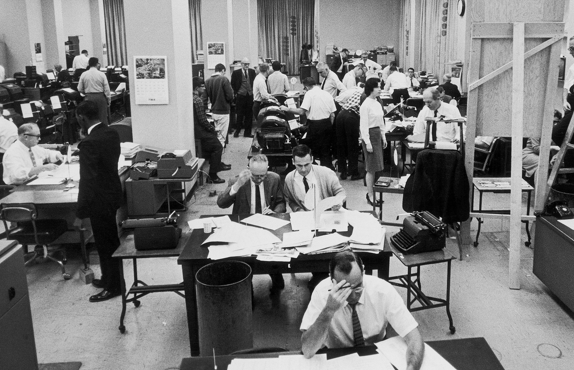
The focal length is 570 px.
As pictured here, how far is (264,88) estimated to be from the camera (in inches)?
439

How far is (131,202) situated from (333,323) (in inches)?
158

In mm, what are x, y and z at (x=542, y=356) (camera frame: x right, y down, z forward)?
(1765, 1188, 3897)

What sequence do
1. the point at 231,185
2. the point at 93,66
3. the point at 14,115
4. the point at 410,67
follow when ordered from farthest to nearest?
the point at 410,67
the point at 93,66
the point at 14,115
the point at 231,185

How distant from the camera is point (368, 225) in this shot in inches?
161

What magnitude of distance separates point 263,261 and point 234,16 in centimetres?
1393

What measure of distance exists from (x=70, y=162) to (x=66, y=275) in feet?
5.76

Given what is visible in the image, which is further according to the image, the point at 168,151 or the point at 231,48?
the point at 231,48

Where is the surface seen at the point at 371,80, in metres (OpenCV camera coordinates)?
(1.01, -1.25, 6.81)

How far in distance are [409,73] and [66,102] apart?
27.2ft

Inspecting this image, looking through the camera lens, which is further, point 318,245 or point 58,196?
point 58,196

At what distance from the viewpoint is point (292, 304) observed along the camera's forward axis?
15.5 feet

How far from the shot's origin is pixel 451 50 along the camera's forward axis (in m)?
14.3

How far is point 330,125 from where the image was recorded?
8.52 meters

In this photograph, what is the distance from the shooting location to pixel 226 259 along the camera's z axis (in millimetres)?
3716

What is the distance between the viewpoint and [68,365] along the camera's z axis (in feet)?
12.9

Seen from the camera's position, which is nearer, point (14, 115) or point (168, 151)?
point (168, 151)

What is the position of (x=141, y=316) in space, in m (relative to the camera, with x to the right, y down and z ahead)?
(-1.18, 1.06, 4.63)

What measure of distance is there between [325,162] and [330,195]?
3.81 meters

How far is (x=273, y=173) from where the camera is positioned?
16.3 ft

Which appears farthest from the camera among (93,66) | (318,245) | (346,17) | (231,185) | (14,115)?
(346,17)

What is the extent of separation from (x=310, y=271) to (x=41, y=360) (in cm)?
201

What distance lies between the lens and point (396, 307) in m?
2.81
